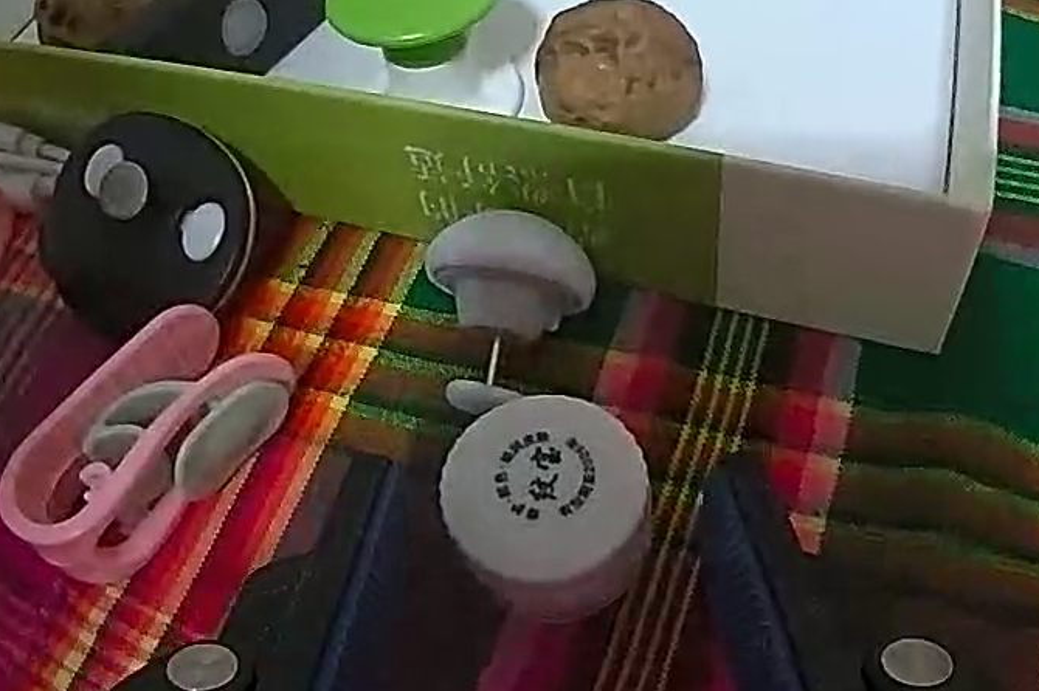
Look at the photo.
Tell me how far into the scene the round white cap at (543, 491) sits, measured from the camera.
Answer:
11.8 centimetres, roughly.
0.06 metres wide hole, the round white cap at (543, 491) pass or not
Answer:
yes
